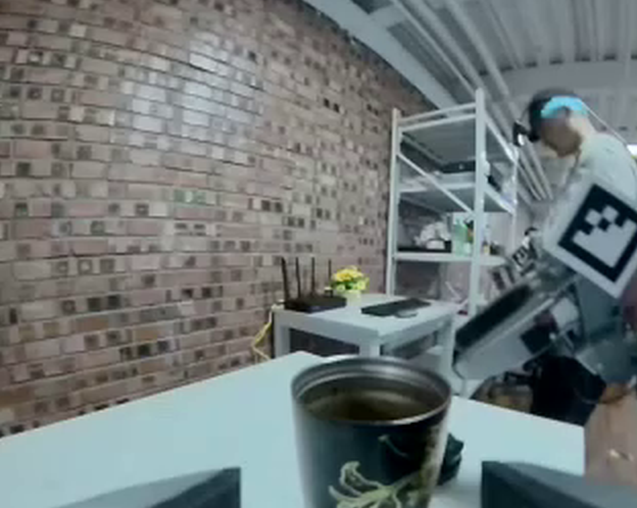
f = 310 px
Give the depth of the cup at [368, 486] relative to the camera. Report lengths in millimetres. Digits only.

130

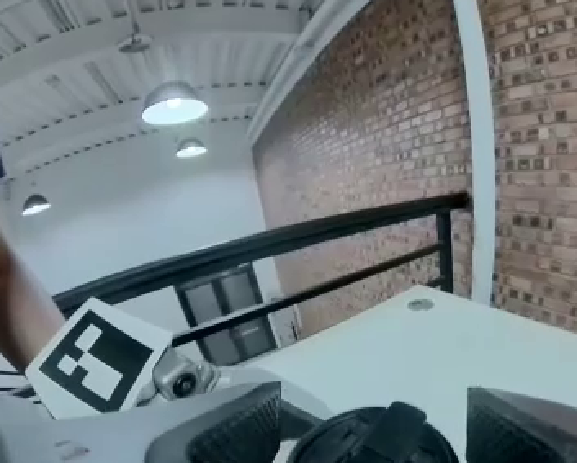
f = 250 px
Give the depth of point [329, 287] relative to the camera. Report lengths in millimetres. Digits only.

873

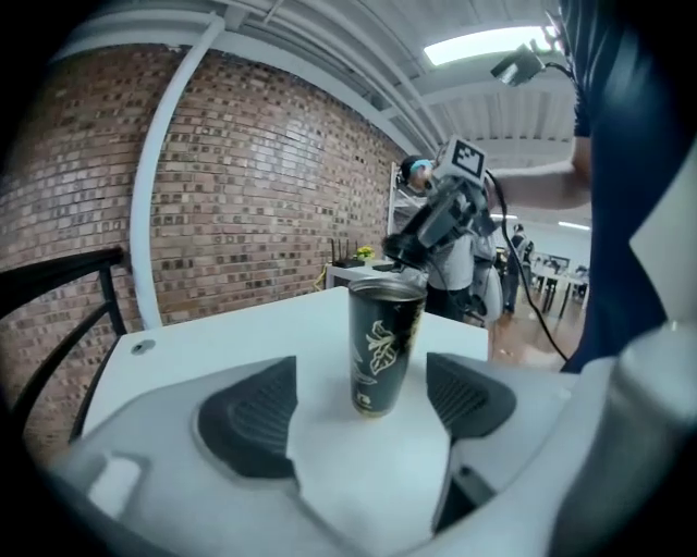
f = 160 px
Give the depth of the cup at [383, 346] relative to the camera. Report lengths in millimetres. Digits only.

176

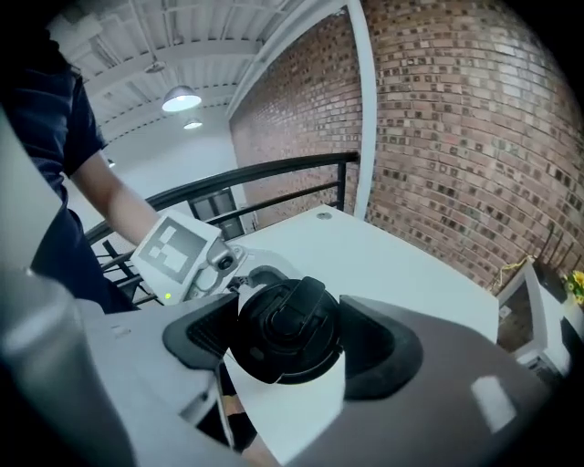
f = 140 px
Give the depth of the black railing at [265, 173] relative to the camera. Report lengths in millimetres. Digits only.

715

